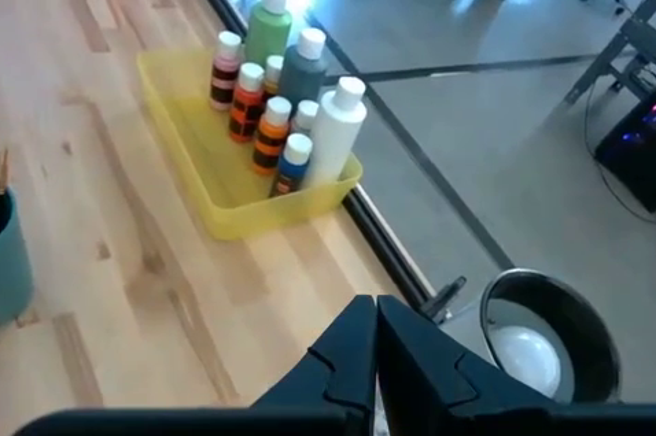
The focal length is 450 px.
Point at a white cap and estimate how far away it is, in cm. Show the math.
Location: (352, 87)
Endpoints: (343, 110), (354, 77)
Apparent size = sqrt((354 - 343)^2 + (110 - 77)^2) = 35 px
Physical size: about 3.4 cm
Distance from the camera = focal length * physical size / apparent size = 450 * 3.4 / 35 = 43.7 cm
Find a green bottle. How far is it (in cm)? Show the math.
Location: (269, 23)
Endpoints: (249, 28), (288, 34)
Apparent size = sqrt((288 - 249)^2 + (34 - 28)^2) = 39 px
Physical size: about 4.7 cm
Distance from the camera = focal length * physical size / apparent size = 450 * 4.7 / 39 = 54.2 cm
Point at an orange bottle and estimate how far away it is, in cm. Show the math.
Location: (244, 113)
Endpoints: (238, 142), (257, 64)
Apparent size = sqrt((257 - 238)^2 + (142 - 64)^2) = 80 px
Physical size: about 10.2 cm
Distance from the camera = focal length * physical size / apparent size = 450 * 10.2 / 80 = 57.4 cm
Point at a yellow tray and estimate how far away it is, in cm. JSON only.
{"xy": [227, 189], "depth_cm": 52.9}
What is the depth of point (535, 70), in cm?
292.1
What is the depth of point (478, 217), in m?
1.931
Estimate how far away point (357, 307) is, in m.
0.097
